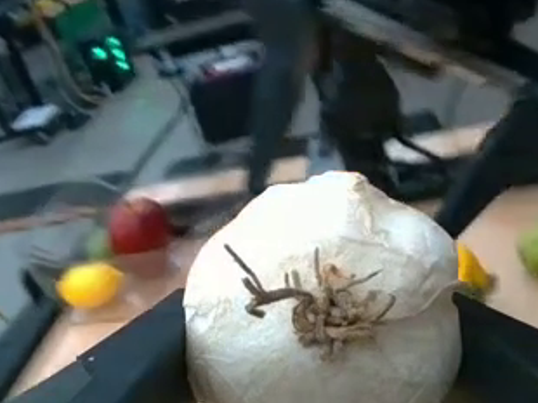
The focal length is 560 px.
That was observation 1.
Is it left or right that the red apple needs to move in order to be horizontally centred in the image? right
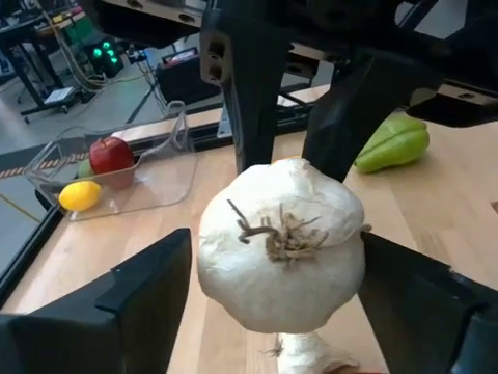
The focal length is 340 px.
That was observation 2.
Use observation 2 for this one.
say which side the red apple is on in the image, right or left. left
